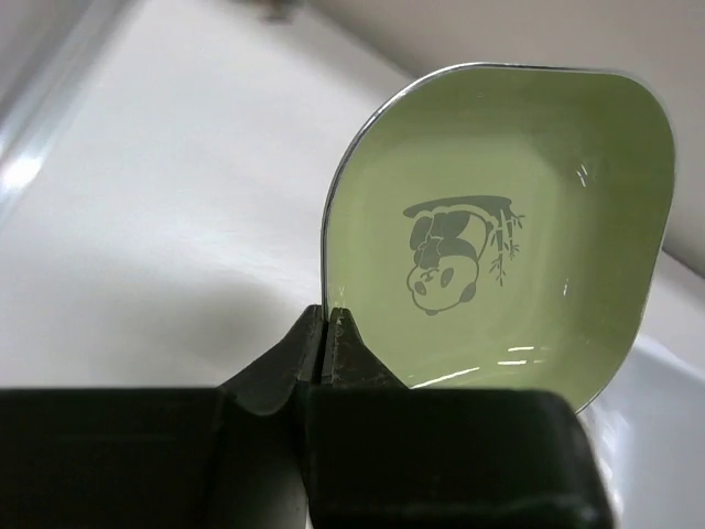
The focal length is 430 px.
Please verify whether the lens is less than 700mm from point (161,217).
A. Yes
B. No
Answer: A.
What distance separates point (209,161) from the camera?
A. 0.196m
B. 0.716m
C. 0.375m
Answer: C.
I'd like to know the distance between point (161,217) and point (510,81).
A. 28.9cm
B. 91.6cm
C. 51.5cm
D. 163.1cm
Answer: A.
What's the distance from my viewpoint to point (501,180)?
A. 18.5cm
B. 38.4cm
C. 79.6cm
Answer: A.
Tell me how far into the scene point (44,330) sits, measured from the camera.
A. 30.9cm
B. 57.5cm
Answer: A.
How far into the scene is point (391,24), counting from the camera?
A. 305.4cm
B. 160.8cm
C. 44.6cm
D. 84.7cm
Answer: C.
